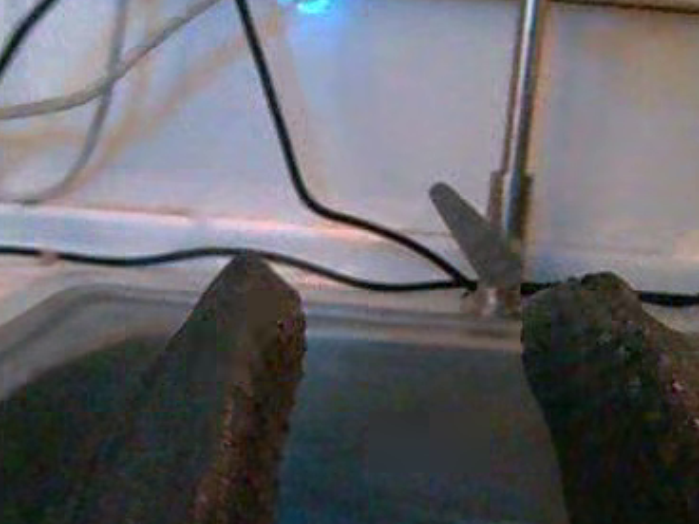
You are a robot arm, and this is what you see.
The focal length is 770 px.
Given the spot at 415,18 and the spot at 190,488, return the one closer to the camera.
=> the spot at 190,488
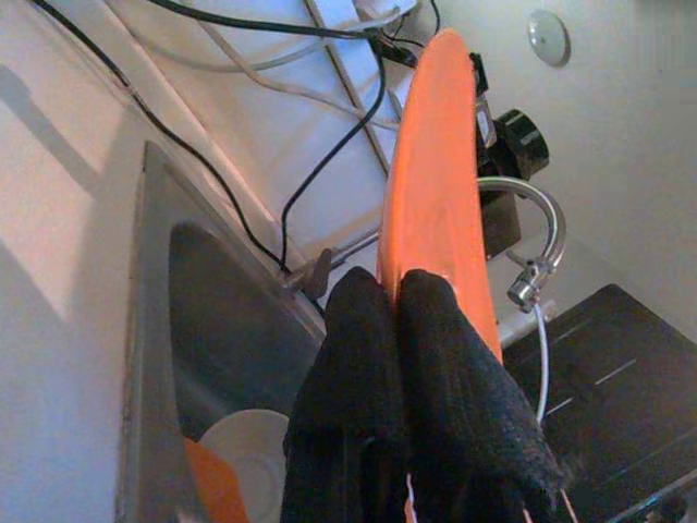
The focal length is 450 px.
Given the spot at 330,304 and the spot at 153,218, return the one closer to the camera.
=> the spot at 330,304
